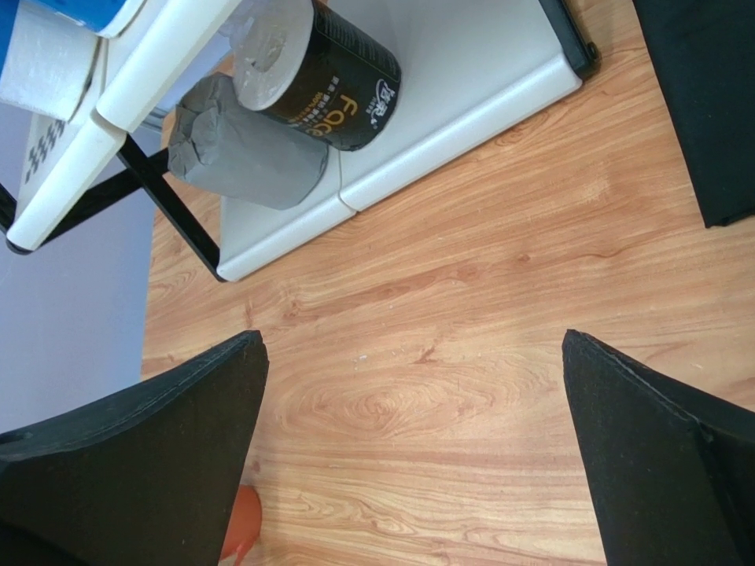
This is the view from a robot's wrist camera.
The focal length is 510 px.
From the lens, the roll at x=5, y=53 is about 32 cm away.
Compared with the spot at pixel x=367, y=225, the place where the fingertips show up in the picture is lower.
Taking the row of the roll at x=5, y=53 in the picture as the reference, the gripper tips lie below it.
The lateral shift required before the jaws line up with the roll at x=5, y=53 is 26 cm to the left.
